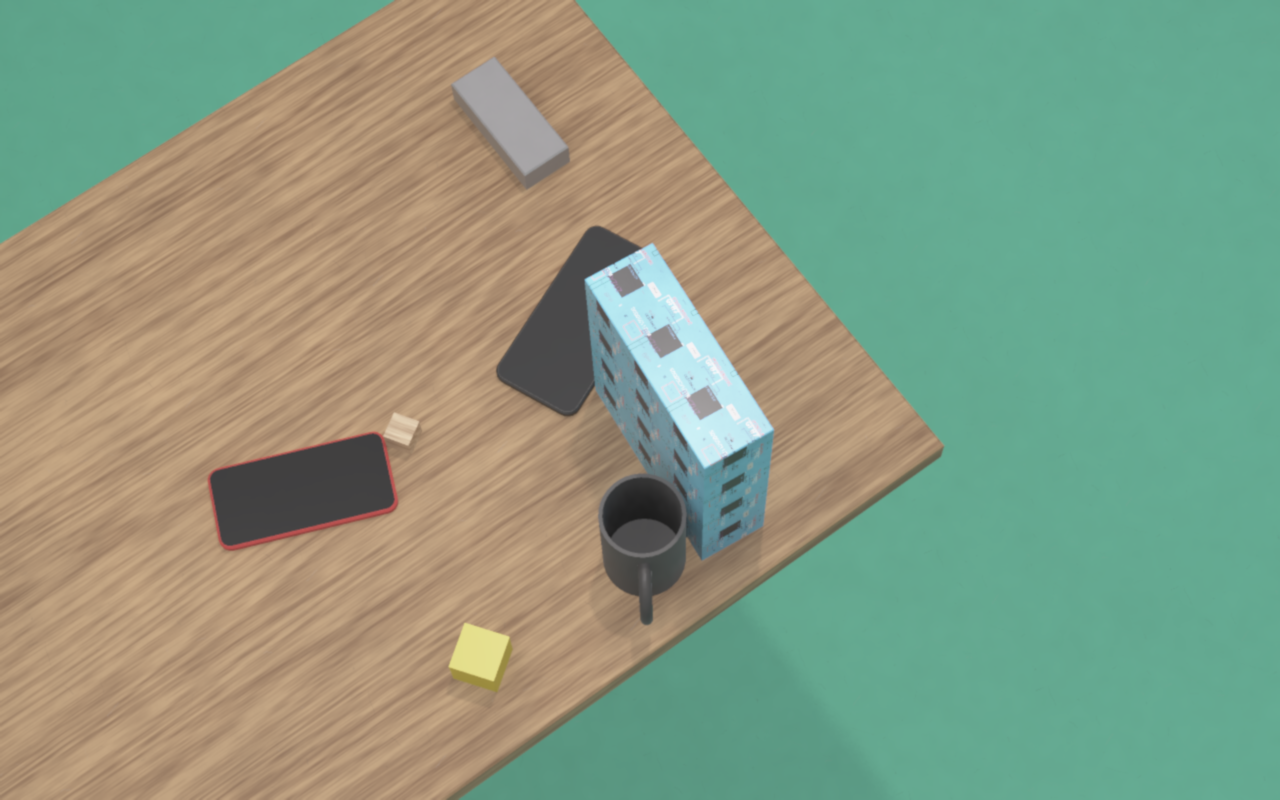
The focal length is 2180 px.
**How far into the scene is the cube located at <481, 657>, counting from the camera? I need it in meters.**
1.65

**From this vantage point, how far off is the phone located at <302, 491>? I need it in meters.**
1.73

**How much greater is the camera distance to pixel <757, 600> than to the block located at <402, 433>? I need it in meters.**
0.70

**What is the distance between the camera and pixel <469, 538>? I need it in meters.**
1.72

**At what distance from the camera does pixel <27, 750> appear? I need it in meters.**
1.67

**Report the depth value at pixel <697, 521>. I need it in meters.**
1.64

